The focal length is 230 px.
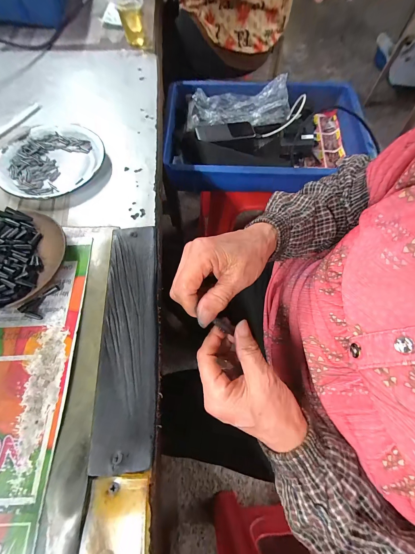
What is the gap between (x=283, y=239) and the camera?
25.5cm

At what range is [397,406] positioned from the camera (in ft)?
0.54

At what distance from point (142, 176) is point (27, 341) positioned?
0.24 metres

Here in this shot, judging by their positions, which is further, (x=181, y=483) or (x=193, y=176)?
(x=181, y=483)

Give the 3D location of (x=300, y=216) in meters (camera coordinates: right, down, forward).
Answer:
(0.109, -0.069, 0.274)

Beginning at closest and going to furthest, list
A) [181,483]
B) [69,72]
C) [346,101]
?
[69,72], [346,101], [181,483]

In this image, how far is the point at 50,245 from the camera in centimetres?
26.0

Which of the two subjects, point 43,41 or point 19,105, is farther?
point 43,41

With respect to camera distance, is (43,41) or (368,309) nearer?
(368,309)

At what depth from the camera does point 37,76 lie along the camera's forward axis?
44.2 centimetres

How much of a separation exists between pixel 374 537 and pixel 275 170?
496 millimetres

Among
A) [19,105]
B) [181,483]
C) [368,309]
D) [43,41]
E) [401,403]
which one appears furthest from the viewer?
[181,483]

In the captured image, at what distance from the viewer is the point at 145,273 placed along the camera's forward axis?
24.6 cm

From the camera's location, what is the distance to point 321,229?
0.29 metres

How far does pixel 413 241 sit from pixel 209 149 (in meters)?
0.47

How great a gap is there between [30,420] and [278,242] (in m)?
0.28

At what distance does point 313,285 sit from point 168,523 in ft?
2.68

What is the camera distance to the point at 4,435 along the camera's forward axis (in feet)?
0.63

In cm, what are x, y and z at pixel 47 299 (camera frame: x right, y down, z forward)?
(-16.3, 2.4, 24.3)

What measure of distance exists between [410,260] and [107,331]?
10.01 inches

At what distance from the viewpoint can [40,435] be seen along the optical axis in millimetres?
190

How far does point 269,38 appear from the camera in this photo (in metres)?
0.73

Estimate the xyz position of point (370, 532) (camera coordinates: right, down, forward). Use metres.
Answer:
(0.129, 0.204, 0.175)
